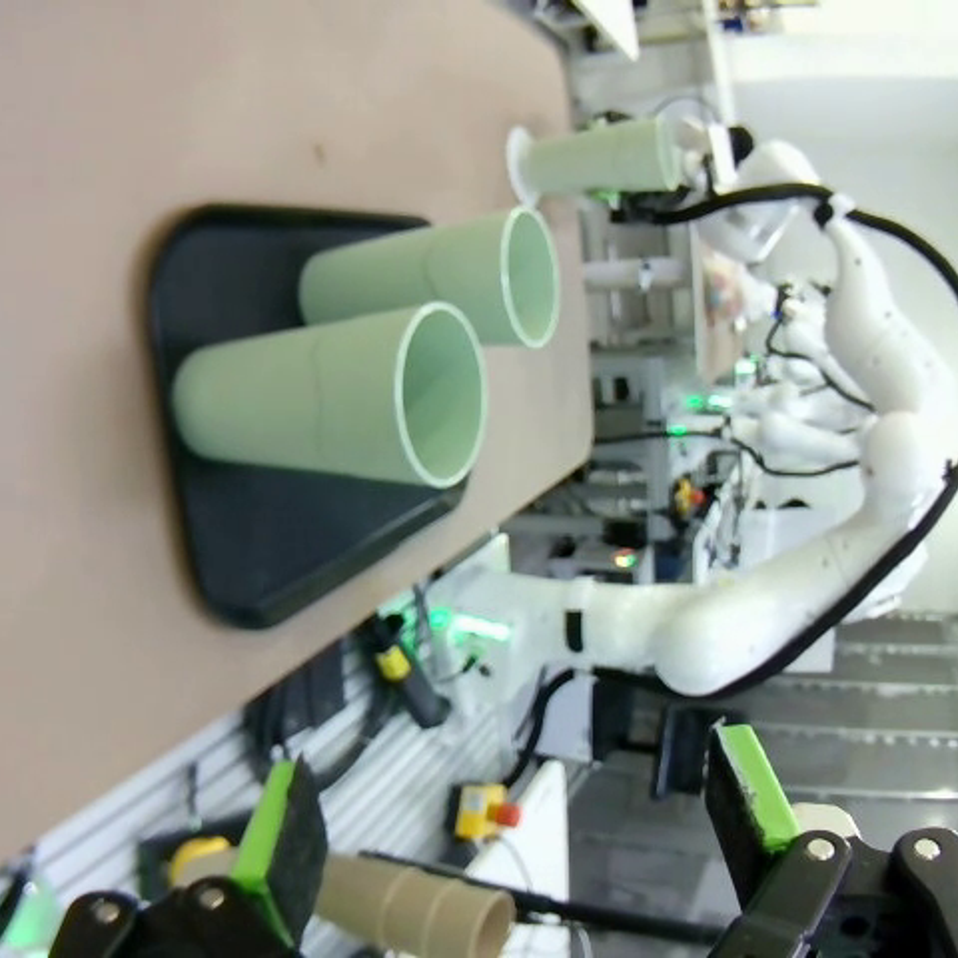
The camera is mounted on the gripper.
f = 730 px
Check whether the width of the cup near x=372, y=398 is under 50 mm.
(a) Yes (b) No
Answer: (b) No
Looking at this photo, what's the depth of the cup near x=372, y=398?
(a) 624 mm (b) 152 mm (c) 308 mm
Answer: (c) 308 mm
